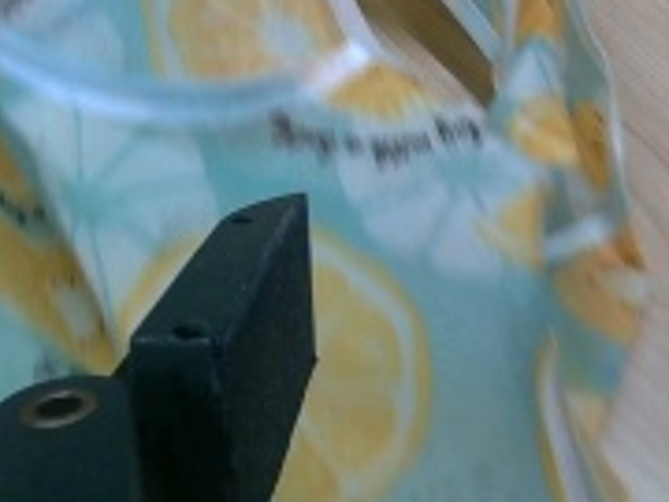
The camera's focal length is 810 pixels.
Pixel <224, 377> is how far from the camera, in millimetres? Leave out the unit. 71
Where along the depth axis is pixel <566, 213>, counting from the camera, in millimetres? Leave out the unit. 222
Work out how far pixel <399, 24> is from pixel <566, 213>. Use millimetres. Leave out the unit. 91
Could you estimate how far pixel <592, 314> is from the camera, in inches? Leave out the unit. 8.4
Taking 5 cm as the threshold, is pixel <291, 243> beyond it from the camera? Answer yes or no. yes
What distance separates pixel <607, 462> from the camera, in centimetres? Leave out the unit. 19.5
